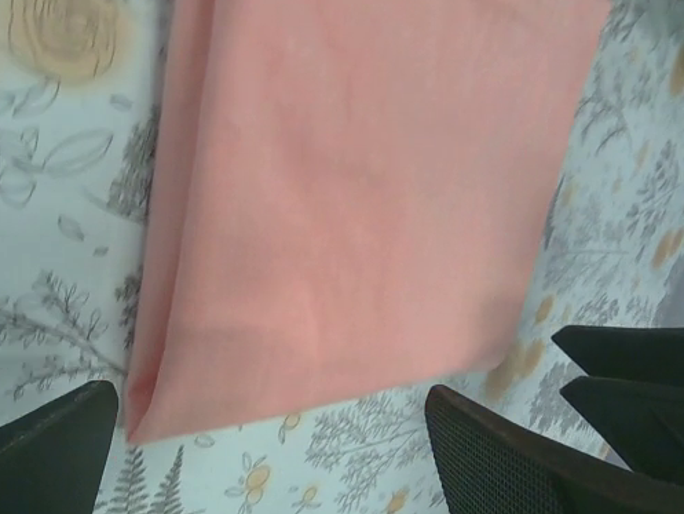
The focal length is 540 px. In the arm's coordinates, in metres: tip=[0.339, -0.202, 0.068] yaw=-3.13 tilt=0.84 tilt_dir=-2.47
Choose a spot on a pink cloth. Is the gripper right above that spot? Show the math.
Pink cloth: pixel (359, 152)
Where the gripper would land: (197, 354)
Error right in the image ~ 0.064 m
Error up in the image ~ 0.058 m
Image right, in the arm's axes = (cos(yaw), sin(yaw)) = (cos(-3.13), sin(-3.13)) = (-1.000, -0.012)
Image up, in the arm's axes = (-sin(yaw), cos(yaw)) = (0.012, -1.000)
Move = error right * image right + error up * image up = 0.064 * (-1.000, -0.012) + 0.058 * (0.012, -1.000) = (-0.063, -0.059) m
New position = tip + move = (0.339, -0.202) + (-0.063, -0.059) = (0.276, -0.261) m
Length of the move = sqrt((-0.063)**2 + (-0.059)**2) = 0.086 m
Lined up (within 0.02 m)? 0.086 >= 0.02, so no
